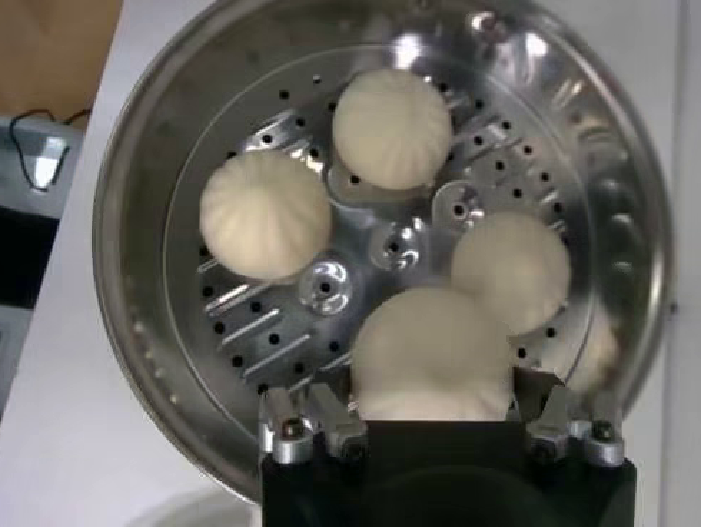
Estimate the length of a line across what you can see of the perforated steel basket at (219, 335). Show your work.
Physical span ≈ 29.4 cm
Edges: (97, 285), (650, 148)
Span in the image = √((650 - 97)² + (285 - 148)²) = 570 px
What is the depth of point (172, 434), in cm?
20.7
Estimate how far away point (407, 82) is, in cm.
28.8
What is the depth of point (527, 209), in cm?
32.0
